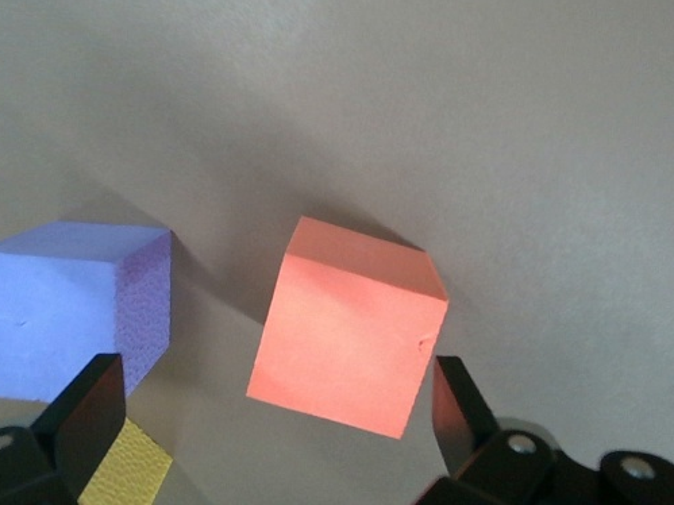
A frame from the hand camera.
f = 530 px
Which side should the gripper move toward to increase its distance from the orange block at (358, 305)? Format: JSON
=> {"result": "left"}
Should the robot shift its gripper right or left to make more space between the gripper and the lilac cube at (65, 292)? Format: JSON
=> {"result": "right"}
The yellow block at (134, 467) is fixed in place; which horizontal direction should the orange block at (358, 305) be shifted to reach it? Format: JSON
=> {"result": "left"}
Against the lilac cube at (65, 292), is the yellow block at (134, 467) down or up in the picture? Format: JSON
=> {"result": "down"}
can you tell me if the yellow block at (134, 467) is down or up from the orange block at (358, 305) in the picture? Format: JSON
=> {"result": "down"}
